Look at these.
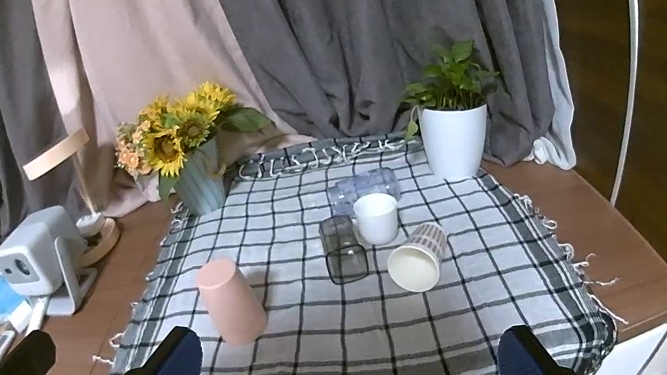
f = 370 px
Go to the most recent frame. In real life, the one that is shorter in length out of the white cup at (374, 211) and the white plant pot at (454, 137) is the white cup.
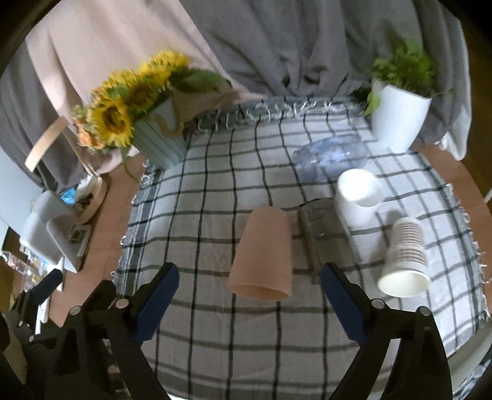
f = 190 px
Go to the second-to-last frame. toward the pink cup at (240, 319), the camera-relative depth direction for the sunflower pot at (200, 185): closer
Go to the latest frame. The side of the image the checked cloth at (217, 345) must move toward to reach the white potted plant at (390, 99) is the right.
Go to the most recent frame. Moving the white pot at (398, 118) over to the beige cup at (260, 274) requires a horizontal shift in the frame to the left.
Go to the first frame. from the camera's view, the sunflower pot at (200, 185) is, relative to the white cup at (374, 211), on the left.
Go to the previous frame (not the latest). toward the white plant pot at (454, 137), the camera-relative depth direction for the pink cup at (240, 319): farther
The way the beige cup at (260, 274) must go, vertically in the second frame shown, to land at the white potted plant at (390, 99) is up.
